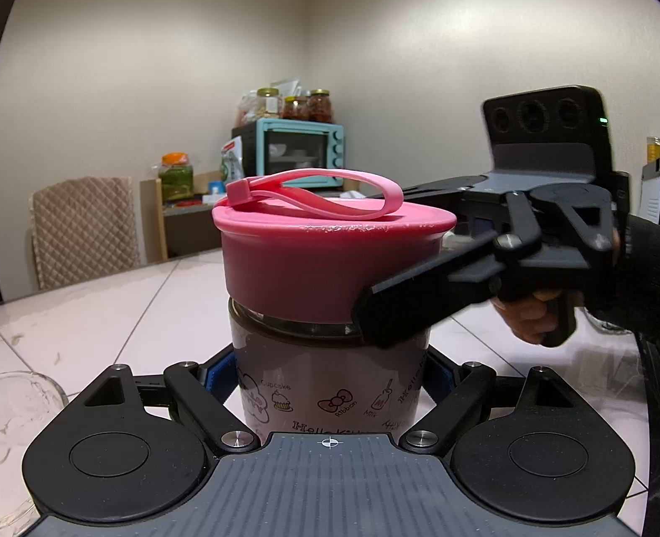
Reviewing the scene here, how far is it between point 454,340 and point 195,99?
52.79 inches

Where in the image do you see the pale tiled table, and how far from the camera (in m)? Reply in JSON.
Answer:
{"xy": [119, 310], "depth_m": 0.331}

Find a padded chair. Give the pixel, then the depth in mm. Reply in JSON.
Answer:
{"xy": [84, 231], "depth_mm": 835}

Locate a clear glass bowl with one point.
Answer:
[19,415]

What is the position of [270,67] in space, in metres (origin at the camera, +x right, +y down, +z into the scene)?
(-0.291, -0.983, 1.290)

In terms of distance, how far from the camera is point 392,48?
104.9 cm

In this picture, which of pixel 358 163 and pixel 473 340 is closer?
pixel 473 340

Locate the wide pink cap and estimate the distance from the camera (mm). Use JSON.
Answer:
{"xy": [328, 264], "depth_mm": 77}

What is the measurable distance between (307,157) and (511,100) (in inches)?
48.13

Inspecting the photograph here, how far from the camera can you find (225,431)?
0.07m

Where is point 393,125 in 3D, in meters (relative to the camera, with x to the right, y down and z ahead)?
(0.254, -0.573, 1.149)

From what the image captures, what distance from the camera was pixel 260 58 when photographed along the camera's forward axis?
4.080 ft

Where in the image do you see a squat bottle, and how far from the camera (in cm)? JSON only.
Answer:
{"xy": [328, 373], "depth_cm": 8.5}

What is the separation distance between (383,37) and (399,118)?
400 millimetres

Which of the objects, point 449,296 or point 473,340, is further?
point 473,340

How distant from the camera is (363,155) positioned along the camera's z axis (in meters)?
1.29

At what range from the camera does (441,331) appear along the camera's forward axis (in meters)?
0.31

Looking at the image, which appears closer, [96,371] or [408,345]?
[408,345]

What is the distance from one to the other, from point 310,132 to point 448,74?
613 millimetres

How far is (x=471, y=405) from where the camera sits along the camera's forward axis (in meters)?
0.08

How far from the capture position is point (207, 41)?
3.459 feet

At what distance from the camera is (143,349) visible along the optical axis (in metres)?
0.26

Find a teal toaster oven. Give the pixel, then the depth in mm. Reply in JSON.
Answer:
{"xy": [295, 155], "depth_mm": 1255}
